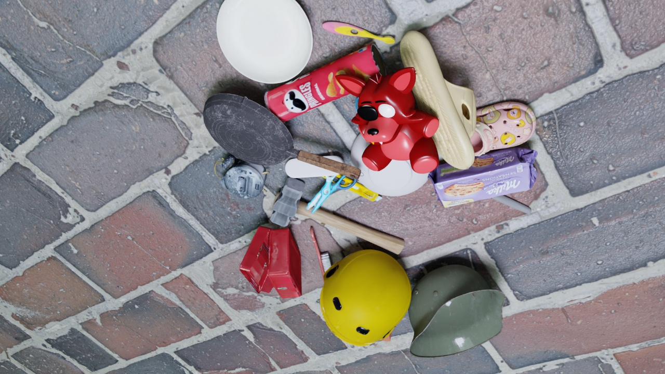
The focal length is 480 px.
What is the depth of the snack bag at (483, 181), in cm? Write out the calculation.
Edges: (429, 176), (536, 154)
Physical size parallel to the image plane: about 22.0 cm
Size in the image = sqrt((536 - 429)^2 + (176 - 154)^2) = 109 px
Distance from the camera = focal length * physical size / size in the image = 480 * 22.0 / 109 = 96.9 cm
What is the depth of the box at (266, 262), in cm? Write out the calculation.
Edges: (283, 228), (283, 298)
Physical size parallel to the image plane: about 16.9 cm
Size in the image = 298 - 228 = 70 px
Distance from the camera = focal length * physical size / size in the image = 480 * 16.9 / 70 = 115.9 cm
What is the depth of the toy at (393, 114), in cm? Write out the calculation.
Edges: (413, 67), (413, 170)
Physical size parallel to the image plane: about 18.2 cm
Size in the image = 170 - 67 = 103 px
Distance from the camera = focal length * physical size / size in the image = 480 * 18.2 / 103 = 84.8 cm
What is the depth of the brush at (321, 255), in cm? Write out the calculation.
Edges: (310, 226), (323, 273)
Physical size parallel to the image plane: about 12.4 cm
Size in the image = sqrt((323 - 310)^2 + (273 - 226)^2) = 49 px
Distance from the camera = focal length * physical size / size in the image = 480 * 12.4 / 49 = 121.5 cm
